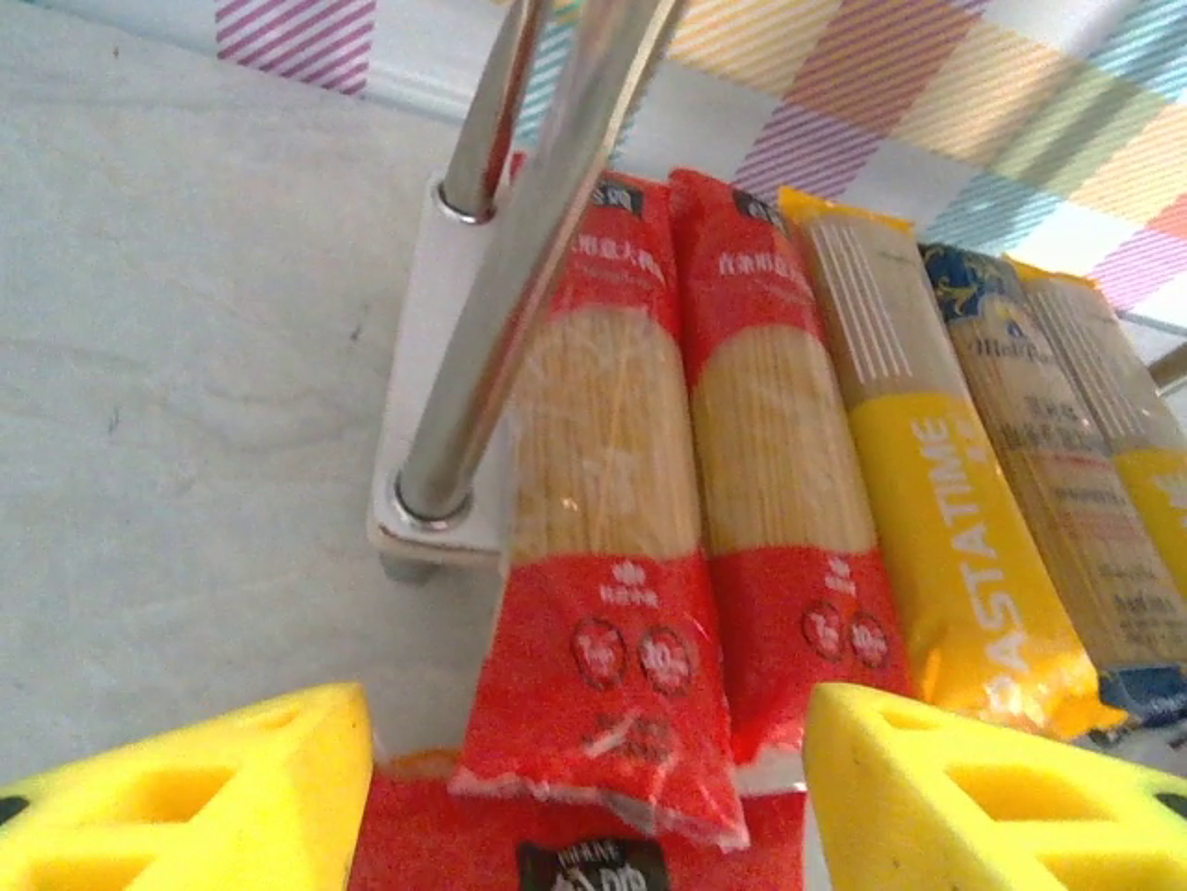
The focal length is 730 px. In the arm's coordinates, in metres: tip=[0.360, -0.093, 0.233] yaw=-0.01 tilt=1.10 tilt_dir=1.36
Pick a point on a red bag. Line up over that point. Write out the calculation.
Red bag: at (579, 860)
Where the gripper would land: (413, 842)
Error right in the image ≈ 0.047 m
Error up in the image ≈ -0.004 m
Image right, in the arm's axes = (cos(yaw), sin(yaw)) = (cos(-0.01), sin(-0.01)) = (1.000, -0.010)
Image up, in the arm's axes = (-sin(yaw), cos(yaw)) = (0.010, 1.000)
Move = error right * image right + error up * image up = 0.047 * (1.000, -0.010) + (-0.004) * (0.010, 1.000) = (0.047, -0.004) m
Goal = tip + move = (0.360, -0.093) + (0.047, -0.004) = (0.407, -0.097) m
Distance to move = sqrt(0.047^2 + (-0.004)^2) = 0.047 m
Already lined up (within 0.02 m)? 0.047 >= 0.02, so no
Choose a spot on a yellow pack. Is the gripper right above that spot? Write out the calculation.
Yellow pack: at (937, 503)
Where the gripper would land: (413, 842)
Error right in the image ≈ 0.201 m
Error up in the image ≈ 0.132 m
Image right, in the arm's axes = (cos(yaw), sin(yaw)) = (cos(-0.01), sin(-0.01)) = (1.000, -0.010)
Image up, in the arm's axes = (-sin(yaw), cos(yaw)) = (0.010, 1.000)
Move = error right * image right + error up * image up = 0.201 * (1.000, -0.010) + 0.132 * (0.010, 1.000) = (0.202, 0.130) m
Goal = tip + move = (0.360, -0.093) + (0.202, 0.130) = (0.562, 0.037) m
Distance to move = sqrt(0.202^2 + 0.130^2) = 0.240 m
Lined up (within 0.02 m)? 0.240 >= 0.02, so no
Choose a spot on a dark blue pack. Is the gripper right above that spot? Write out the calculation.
Dark blue pack: at (1046, 474)
Where the gripper would land: (413, 842)
Error right in the image ≈ 0.286 m
Error up in the image ≈ 0.168 m
Image right, in the arm's axes = (cos(yaw), sin(yaw)) = (cos(-0.01), sin(-0.01)) = (1.000, -0.010)
Image up, in the arm's axes = (-sin(yaw), cos(yaw)) = (0.010, 1.000)
Move = error right * image right + error up * image up = 0.286 * (1.000, -0.010) + 0.168 * (0.010, 1.000) = (0.288, 0.165) m
Goal = tip + move = (0.360, -0.093) + (0.288, 0.165) = (0.648, 0.072) m
Distance to move = sqrt(0.288^2 + 0.165^2) = 0.332 m
Lined up (within 0.02 m)? 0.332 >= 0.02, so no
